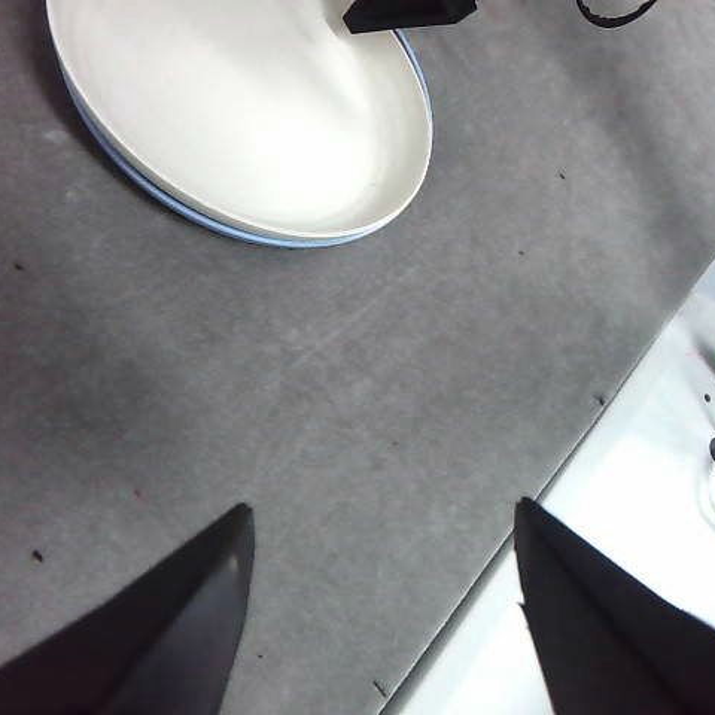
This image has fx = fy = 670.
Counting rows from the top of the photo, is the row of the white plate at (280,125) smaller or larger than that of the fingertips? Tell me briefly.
The row number is smaller for the white plate at (280,125).
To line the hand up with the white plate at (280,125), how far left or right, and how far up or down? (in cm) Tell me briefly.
Approximately 6.0 cm left and 6.0 cm up.
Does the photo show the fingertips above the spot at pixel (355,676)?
Yes.
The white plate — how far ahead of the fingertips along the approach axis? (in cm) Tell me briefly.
29.2 cm in the pointing direction.
